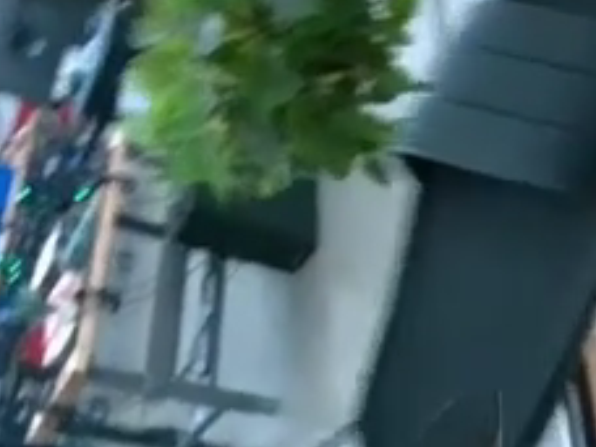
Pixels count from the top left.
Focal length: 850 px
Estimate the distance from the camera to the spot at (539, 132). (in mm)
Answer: 241 mm.
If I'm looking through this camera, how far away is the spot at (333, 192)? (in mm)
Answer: Close to 4054 mm.
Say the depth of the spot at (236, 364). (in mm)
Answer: 4337 mm, roughly.
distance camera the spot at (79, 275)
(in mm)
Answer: 3869 mm.
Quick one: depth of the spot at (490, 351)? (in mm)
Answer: Maybe 245 mm.
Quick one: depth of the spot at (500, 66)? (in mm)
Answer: 262 mm.
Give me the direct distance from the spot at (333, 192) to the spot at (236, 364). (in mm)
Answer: My estimate is 1003 mm.
